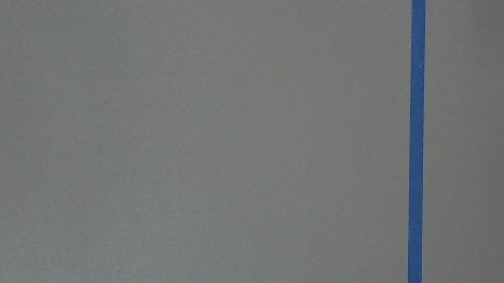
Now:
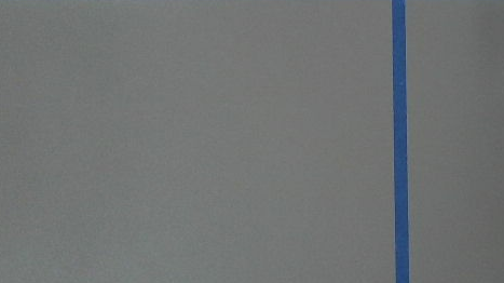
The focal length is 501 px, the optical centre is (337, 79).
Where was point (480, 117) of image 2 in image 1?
[500, 103]
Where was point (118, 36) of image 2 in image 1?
[122, 7]
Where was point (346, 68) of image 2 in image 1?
[362, 48]
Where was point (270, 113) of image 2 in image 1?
[281, 94]
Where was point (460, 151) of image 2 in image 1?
[478, 138]
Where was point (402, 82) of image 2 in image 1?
[419, 65]
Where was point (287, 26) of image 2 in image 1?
[301, 2]
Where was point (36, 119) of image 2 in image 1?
[35, 93]
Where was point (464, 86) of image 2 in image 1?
[485, 71]
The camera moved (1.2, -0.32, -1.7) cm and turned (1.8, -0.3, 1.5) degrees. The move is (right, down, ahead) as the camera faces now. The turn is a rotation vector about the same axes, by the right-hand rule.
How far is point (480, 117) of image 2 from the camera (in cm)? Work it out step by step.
Same point in image 1: (500, 103)
Lens distortion: small
Corrected for the turn = (500, 103) rotated by (-1.8, 0.3, -1.5) degrees = (504, 115)
Parallax in x = 504 - 480 = 24 px
Pixels from centre = 504 - 337 = 167 px
Depth = (focal length * move right - pixels from centre * move ahead) / parallax = (501 * 1.2 - 167 * (-1.7)) / 24 = (601.2 - (-283.9)) / 24 = 885.1 / 24 = 36.9 cm
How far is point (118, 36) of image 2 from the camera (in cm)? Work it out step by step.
Same point in image 1: (122, 7)
Lens distortion: small
Corrected for the turn = (122, 7) rotated by (-1.8, 0.3, -1.5) degrees = (124, 29)
Parallax in y = 29 - 36 = -7 px, too small to triangulate
Depth by eye: about 36.7 cm
